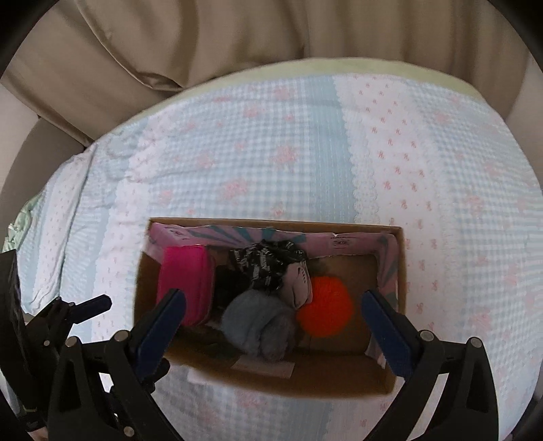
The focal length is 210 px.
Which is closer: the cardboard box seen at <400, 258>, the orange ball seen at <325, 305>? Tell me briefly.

The cardboard box is closest.

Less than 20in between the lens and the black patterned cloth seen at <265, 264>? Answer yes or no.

yes

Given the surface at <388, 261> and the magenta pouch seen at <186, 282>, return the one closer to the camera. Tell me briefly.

The surface at <388, 261>.

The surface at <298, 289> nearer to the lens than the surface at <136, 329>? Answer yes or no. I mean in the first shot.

no

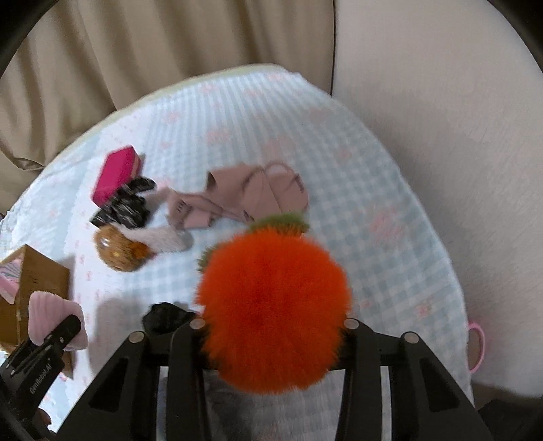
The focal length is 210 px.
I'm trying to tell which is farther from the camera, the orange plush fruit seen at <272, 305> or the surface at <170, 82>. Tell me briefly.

The surface at <170, 82> is deeper.

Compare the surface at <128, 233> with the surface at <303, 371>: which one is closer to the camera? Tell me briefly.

It looks like the surface at <303, 371> is nearer.

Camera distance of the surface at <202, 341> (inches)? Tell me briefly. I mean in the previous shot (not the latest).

It's roughly 10.8in from the lens.

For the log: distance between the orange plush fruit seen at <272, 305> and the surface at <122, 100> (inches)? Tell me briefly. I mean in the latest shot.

I get 31.7in.

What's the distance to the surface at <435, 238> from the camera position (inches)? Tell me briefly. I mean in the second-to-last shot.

About 9.3in from the camera.

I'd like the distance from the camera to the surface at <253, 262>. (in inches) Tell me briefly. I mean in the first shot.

Its depth is about 9.5in.

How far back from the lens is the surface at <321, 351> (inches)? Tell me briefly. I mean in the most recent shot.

I'd estimate 2.6in.

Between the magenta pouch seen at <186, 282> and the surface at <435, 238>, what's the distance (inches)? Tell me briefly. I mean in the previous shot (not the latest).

approx 13.7in

